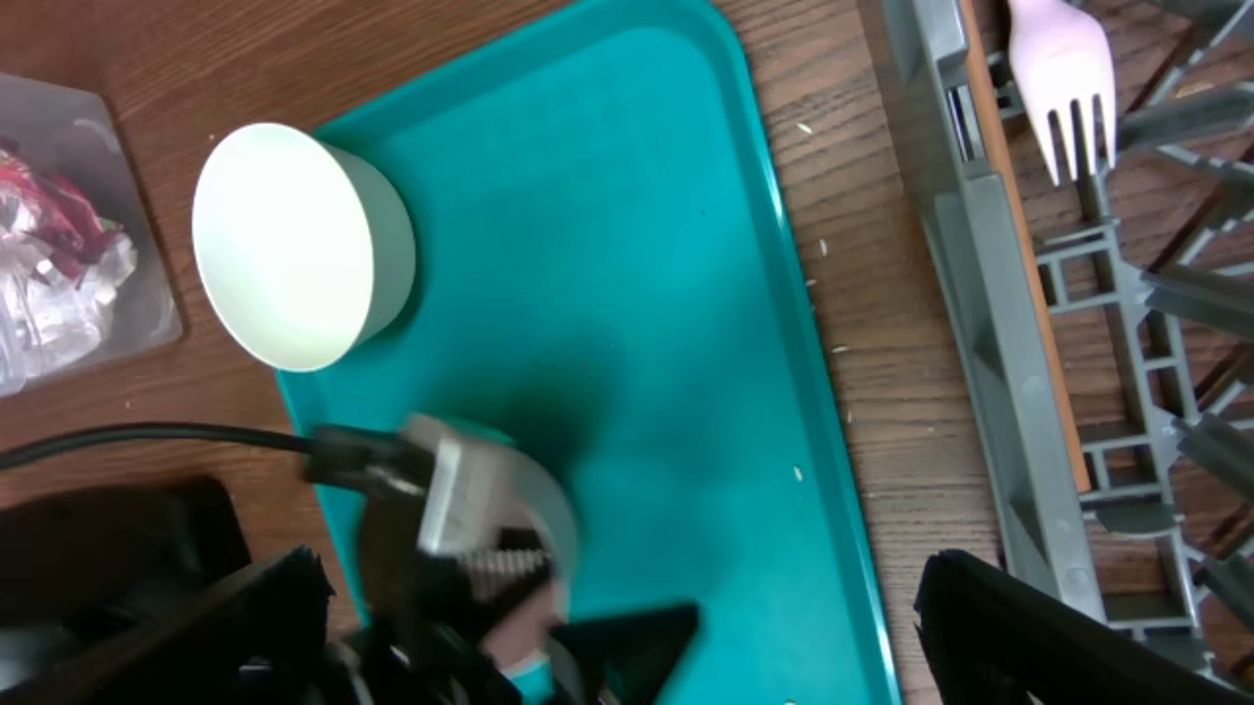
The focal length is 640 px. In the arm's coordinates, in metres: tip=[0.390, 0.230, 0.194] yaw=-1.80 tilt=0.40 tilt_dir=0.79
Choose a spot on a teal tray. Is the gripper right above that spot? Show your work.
Teal tray: pixel (602, 331)
Spot straight below the gripper: (778, 335)
Error right in the picture ≈ -0.083 m
Error up in the picture ≈ -0.005 m
Picture right, in the arm's axes = (cos(yaw), sin(yaw)) = (cos(-1.80), sin(-1.80)) = (-0.227, -0.974)
Picture up, in the arm's axes = (-sin(yaw), cos(yaw)) = (0.974, -0.227)
Move = error right × picture right + error up × picture up = -0.083 × (-0.227, -0.974) + (-0.005) × (0.974, -0.227) = (0.014, 0.082) m
Target = tip + move = (0.390, 0.230) + (0.014, 0.082) = (0.404, 0.312) m
Distance to move = √(0.014² + 0.082²) = 0.083 m
Lined up (within 0.02 m)? 0.083 ≥ 0.02, so no
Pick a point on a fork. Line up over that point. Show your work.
Fork: pixel (1061, 47)
Spot straight below the gripper: (778, 335)
Error right in the picture ≈ 0.083 m
Error up in the picture ≈ 0.102 m
Picture right, in the arm's axes = (cos(yaw), sin(yaw)) = (cos(-1.80), sin(-1.80)) = (-0.227, -0.974)
Picture up, in the arm's axes = (-sin(yaw), cos(yaw)) = (0.974, -0.227)
Move = error right × picture right + error up × picture up = 0.083 × (-0.227, -0.974) + 0.102 × (0.974, -0.227) = (0.081, -0.104) m
Target = tip + move = (0.390, 0.230) + (0.081, -0.104) = (0.471, 0.126) m
Distance to move = √(0.081² + (-0.104)²) = 0.132 m
Lined up before the move (within 0.02 m)? 0.132 ≥ 0.02, so no
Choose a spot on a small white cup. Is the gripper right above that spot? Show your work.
Small white cup: pixel (302, 232)
Spot straight below the gripper: (778, 335)
Error right in the picture ≈ -0.257 m
Error up in the picture ≈ 0.041 m
Picture right, in the arm's axes = (cos(yaw), sin(yaw)) = (cos(-1.80), sin(-1.80)) = (-0.227, -0.974)
Picture up, in the arm's axes = (-sin(yaw), cos(yaw)) = (0.974, -0.227)
Move = error right × picture right + error up × picture up = -0.257 × (-0.227, -0.974) + 0.041 × (0.974, -0.227) = (0.098, 0.241) m
Target = tip + move = (0.390, 0.230) + (0.098, 0.241) = (0.488, 0.471) m
Distance to move = √(0.098² + 0.241²) = 0.260 m
Lined up (within 0.02 m)? 0.260 ≥ 0.02, so no
